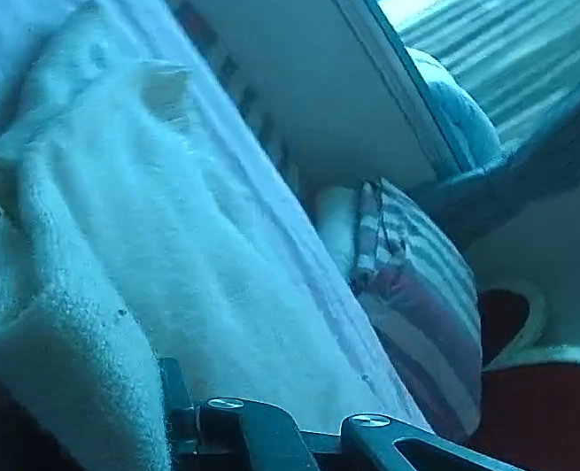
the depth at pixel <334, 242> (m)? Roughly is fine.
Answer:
1.67
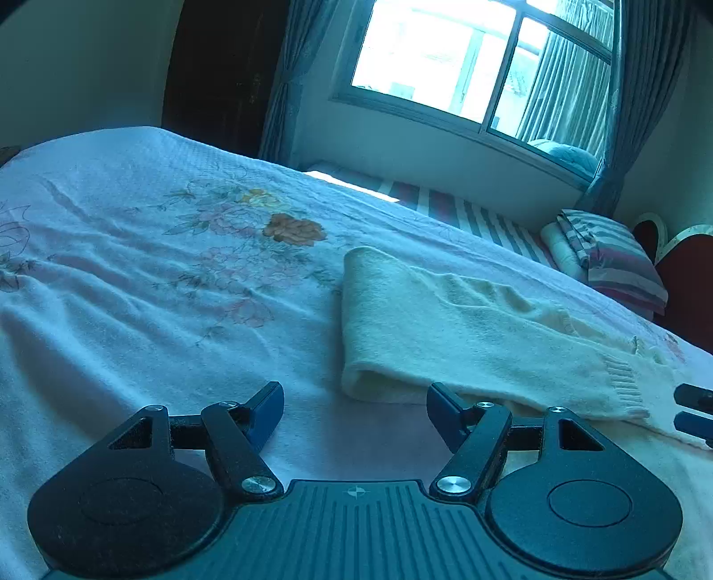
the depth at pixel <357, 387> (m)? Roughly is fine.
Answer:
0.17
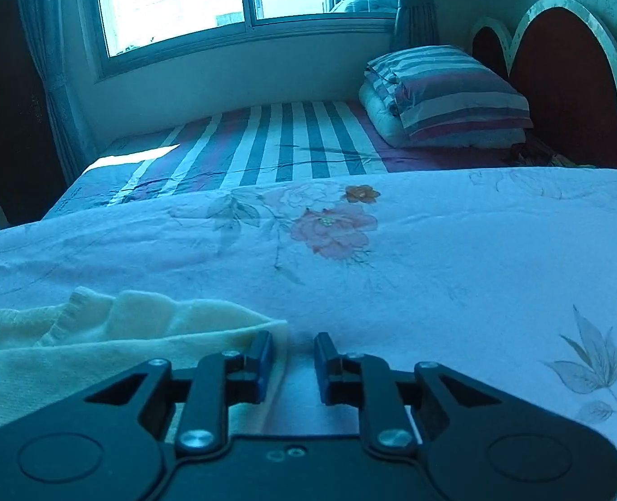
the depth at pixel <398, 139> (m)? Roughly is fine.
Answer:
1.04
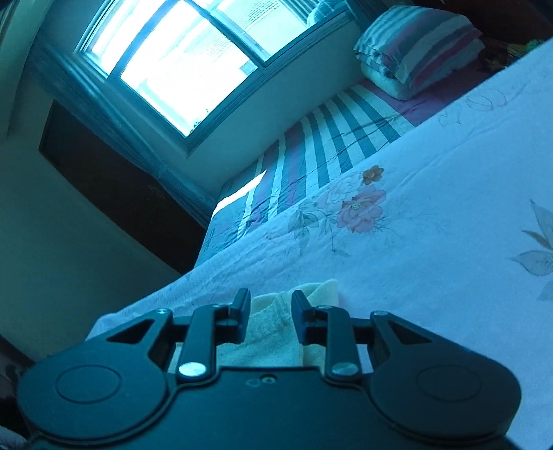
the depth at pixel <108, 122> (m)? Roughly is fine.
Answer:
1.53
